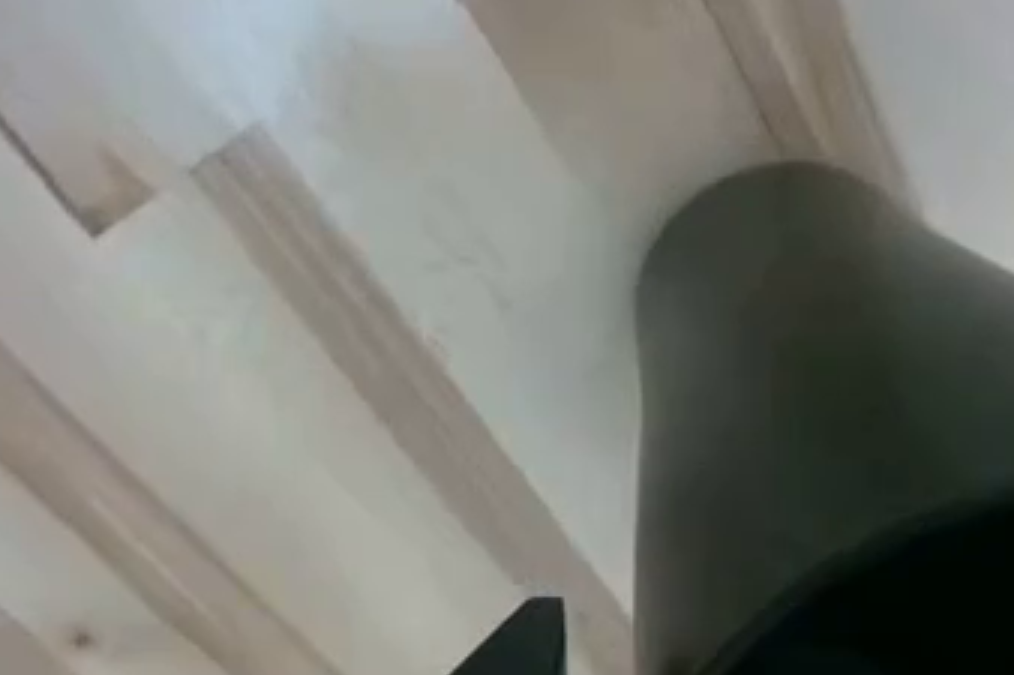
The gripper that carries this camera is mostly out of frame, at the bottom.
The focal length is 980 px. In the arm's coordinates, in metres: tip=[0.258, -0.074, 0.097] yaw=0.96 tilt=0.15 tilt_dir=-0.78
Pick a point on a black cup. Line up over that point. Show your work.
Black cup: at (931, 508)
Spot straight below the gripper: (663, 641)
Offset right in the image ≈ 0.019 m
Offset up in the image ≈ 0.028 m
Image right, in the arm's axes = (cos(yaw), sin(yaw)) = (cos(0.96), sin(0.96)) = (0.574, 0.819)
Image up, in the arm's axes = (-sin(yaw), cos(yaw)) = (-0.819, 0.574)
Move = offset right × image right + offset up × image up = 0.019 × (0.574, 0.819) + 0.028 × (-0.819, 0.574) = (-0.012, 0.032) m
Goal = tip + move = (0.258, -0.074) + (-0.012, 0.032) = (0.246, -0.042) m
Distance to move = √((-0.012)² + 0.032²) = 0.034 m
Already lined up (within 0.02 m)? 0.034 ≥ 0.02, so no
